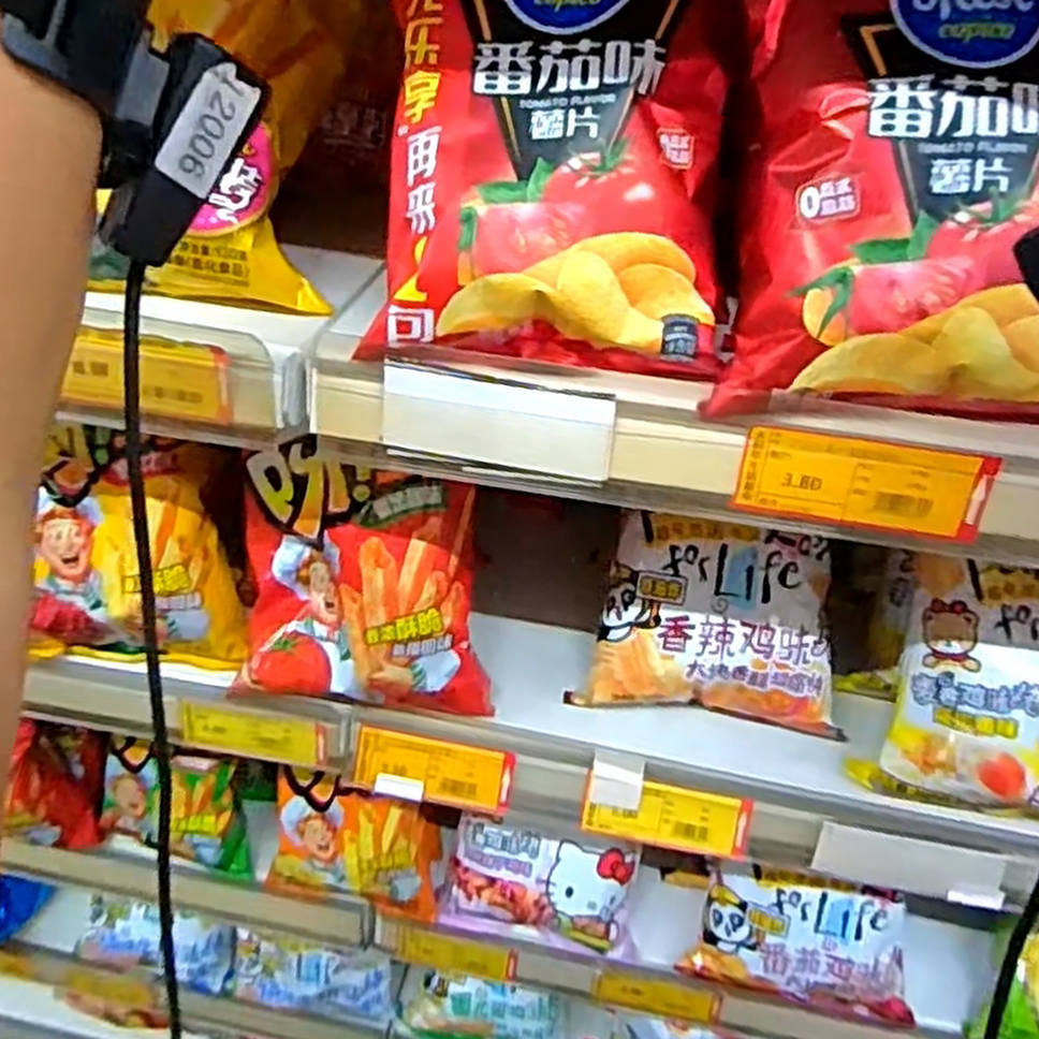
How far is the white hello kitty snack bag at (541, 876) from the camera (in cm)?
65.5
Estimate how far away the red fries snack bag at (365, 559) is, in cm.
50.1
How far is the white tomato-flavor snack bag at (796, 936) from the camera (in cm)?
62.0
